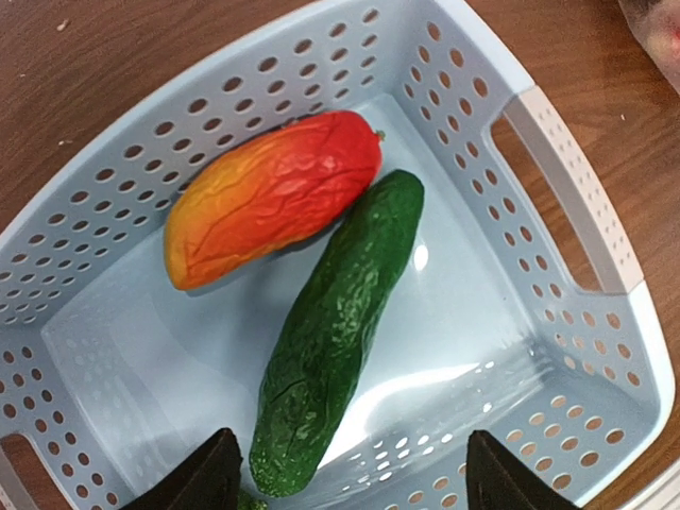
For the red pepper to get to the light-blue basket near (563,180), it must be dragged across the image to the right.
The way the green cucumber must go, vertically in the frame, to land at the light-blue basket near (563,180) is up.
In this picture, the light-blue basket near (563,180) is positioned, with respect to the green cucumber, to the right.
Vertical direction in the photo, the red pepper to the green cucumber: down.
